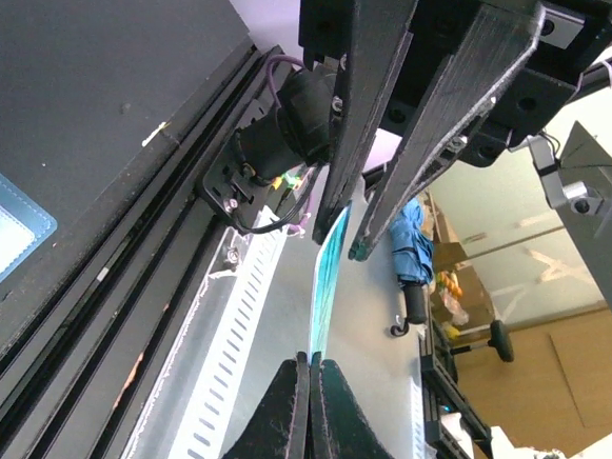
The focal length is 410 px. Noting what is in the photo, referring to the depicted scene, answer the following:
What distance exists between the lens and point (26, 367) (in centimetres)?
21.6

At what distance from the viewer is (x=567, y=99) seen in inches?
5.89

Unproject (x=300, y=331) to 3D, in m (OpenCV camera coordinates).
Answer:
(-0.006, 0.107, 0.432)

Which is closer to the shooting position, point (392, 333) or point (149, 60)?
point (149, 60)

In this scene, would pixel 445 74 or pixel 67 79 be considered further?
pixel 67 79

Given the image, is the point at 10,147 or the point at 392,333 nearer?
the point at 10,147

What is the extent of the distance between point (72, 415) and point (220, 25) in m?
0.480

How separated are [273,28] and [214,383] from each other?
56.4 centimetres

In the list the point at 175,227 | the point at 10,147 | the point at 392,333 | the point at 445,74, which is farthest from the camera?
the point at 392,333

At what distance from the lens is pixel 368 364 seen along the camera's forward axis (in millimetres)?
535

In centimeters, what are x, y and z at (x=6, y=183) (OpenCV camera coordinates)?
(-15.9, -2.4, 21.8)

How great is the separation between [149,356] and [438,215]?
3.529 meters

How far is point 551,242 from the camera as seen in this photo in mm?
3576

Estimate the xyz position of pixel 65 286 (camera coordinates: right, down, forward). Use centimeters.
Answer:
(-14.9, 3.6, 25.4)

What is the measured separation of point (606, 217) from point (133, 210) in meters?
0.820

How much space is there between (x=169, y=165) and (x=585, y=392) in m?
3.867

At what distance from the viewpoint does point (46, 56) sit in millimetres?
291

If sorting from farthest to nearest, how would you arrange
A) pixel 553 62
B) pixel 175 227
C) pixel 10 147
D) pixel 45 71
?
pixel 175 227
pixel 45 71
pixel 10 147
pixel 553 62

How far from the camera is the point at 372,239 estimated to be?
11.6 centimetres

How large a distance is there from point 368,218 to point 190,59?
39.9cm

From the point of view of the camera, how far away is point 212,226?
1.233 ft

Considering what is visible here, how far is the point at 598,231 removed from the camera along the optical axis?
77.6cm

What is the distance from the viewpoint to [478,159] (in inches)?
6.85
